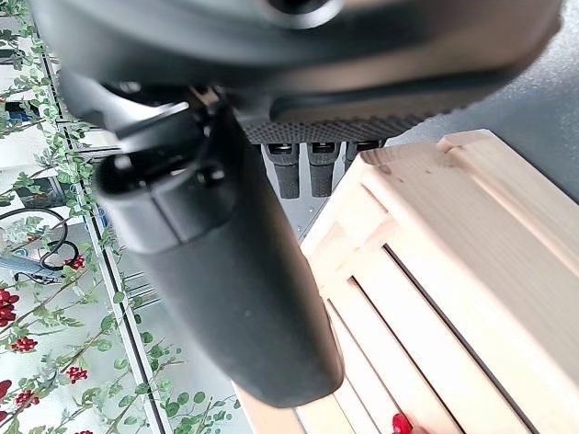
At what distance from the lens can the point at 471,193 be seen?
154 millimetres

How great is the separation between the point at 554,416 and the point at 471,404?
0.060m

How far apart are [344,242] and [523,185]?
118mm

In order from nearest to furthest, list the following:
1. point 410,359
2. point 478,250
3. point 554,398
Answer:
1. point 478,250
2. point 554,398
3. point 410,359

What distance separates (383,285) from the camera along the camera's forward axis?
10.93 inches

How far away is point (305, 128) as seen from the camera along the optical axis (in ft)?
0.264

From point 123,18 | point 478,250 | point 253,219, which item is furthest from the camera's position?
point 478,250

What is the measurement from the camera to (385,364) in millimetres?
298

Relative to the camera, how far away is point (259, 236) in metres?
0.065

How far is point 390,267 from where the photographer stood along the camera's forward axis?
267mm

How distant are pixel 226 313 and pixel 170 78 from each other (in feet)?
0.169

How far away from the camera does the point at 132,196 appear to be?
0.054 metres

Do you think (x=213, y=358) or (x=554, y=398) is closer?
(x=213, y=358)

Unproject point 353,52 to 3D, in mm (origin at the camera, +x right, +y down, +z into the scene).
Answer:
(10, -27, 47)

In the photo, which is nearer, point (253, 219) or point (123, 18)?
point (123, 18)

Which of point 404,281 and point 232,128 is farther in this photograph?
point 404,281

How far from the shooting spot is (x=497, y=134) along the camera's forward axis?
192mm

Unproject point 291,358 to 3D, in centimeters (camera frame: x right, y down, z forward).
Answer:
(0.0, 4.0, 7.7)

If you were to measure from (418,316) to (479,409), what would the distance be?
0.084 metres

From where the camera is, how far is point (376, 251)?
0.274 metres

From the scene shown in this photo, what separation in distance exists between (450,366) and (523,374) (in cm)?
5.4

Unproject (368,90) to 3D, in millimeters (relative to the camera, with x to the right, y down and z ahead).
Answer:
(15, -24, 54)

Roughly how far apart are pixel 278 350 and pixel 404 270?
21.3 centimetres
